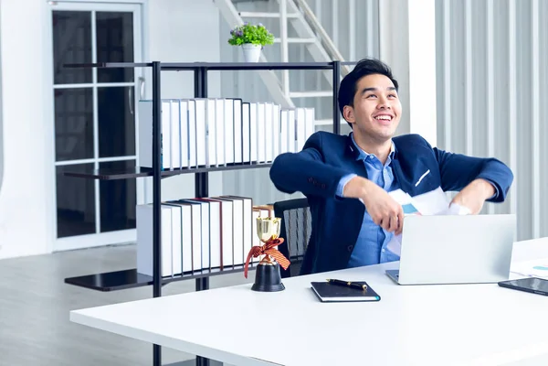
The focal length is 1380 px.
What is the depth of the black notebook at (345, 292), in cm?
333.9
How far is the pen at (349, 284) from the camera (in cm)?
346.5
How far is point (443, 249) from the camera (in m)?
3.58
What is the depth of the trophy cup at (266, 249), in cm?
349.2
